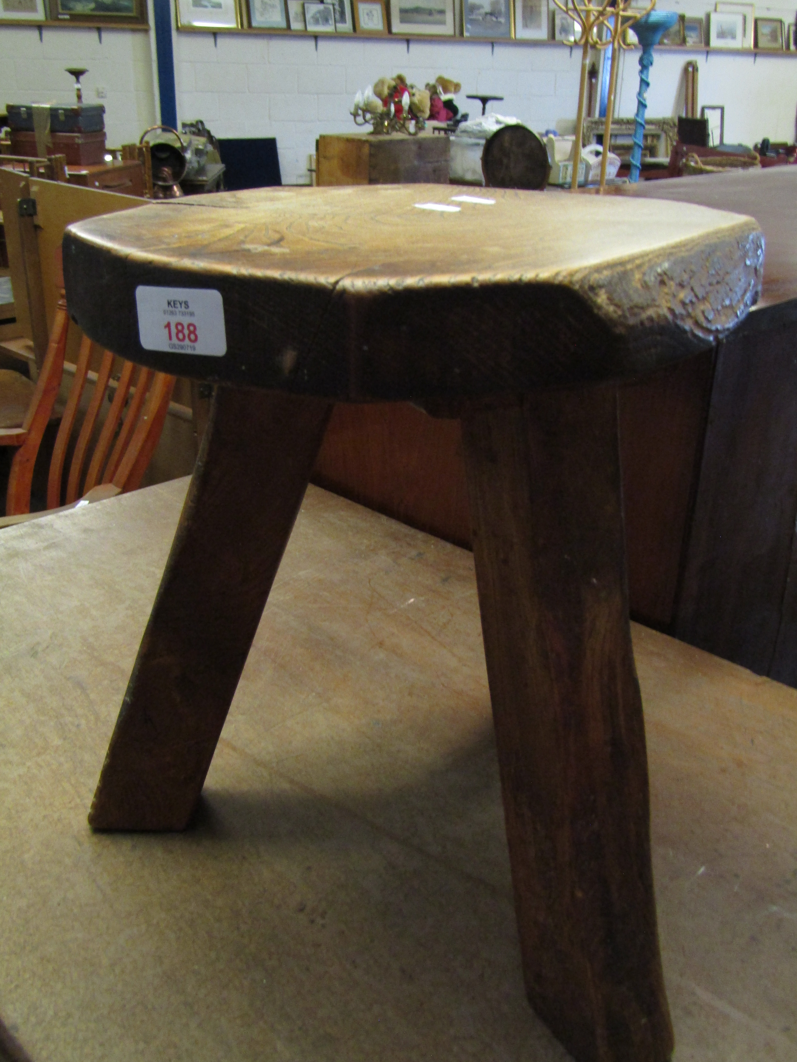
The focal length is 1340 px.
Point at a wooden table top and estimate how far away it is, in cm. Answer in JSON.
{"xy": [420, 286], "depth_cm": 58.4}
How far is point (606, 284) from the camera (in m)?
0.59
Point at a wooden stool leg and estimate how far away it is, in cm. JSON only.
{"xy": [209, 604], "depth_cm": 81.7}
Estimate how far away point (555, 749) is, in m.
0.68
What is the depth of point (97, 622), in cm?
108.4
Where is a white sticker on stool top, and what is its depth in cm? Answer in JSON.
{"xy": [182, 320], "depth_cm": 62.5}
